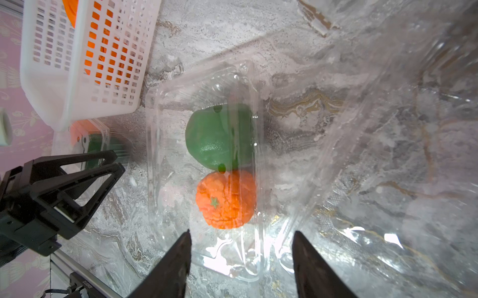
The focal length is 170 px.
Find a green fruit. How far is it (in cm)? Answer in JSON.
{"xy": [219, 130], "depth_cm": 15.5}
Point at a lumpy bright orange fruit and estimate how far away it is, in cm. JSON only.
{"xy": [226, 197], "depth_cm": 15.7}
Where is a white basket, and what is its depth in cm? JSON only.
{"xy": [68, 95], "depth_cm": 19.7}
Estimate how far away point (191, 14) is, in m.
0.25
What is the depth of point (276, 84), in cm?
18.4
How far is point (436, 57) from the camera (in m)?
0.12
